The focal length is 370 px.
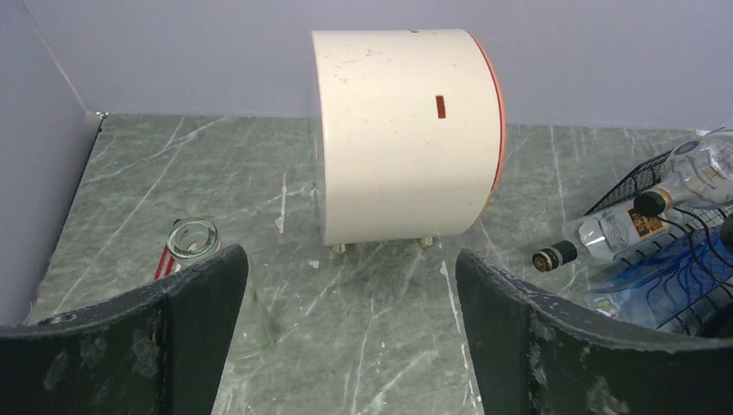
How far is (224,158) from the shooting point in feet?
1.873

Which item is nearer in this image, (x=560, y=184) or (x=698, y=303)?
(x=698, y=303)

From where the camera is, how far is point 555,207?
0.604m

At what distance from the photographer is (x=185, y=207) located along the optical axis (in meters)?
0.519

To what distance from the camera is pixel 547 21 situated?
540mm

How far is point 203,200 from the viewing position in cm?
52.8

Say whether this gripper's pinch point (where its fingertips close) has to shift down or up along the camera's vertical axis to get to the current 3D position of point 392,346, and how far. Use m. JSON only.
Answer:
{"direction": "down", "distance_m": 0.149}

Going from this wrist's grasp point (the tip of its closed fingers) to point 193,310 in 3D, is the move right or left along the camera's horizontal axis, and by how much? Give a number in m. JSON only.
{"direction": "left", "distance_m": 0.041}

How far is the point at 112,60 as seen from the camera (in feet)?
1.744

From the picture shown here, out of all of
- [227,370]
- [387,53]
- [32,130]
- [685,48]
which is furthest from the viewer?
[685,48]

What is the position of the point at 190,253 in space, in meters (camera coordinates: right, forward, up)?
(-0.102, 0.218, -0.026)

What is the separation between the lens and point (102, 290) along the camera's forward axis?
0.445 meters

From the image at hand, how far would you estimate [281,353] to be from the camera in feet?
1.426

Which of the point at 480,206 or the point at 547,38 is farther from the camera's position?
the point at 547,38

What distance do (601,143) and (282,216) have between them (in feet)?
1.992

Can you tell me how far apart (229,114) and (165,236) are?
23.7 cm

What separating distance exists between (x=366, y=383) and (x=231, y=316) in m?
0.343

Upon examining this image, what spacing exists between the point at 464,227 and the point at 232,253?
0.335 m

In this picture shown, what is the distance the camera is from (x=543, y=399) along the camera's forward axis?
0.077 metres

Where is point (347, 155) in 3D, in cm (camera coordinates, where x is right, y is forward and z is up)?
(-1.5, 32.7, 4.8)

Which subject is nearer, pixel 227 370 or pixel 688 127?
pixel 227 370

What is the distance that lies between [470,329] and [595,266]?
52.8cm

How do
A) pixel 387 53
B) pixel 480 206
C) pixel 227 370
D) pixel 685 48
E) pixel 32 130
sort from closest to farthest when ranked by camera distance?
pixel 387 53 < pixel 480 206 < pixel 227 370 < pixel 32 130 < pixel 685 48

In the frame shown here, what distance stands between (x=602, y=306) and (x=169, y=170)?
64.4cm

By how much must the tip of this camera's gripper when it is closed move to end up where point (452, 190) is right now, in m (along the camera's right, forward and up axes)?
(0.091, 0.216, 0.036)

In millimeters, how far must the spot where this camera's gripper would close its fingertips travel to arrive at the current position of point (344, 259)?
363

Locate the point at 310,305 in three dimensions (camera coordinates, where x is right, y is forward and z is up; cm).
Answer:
(-6.9, 46.8, -12.0)
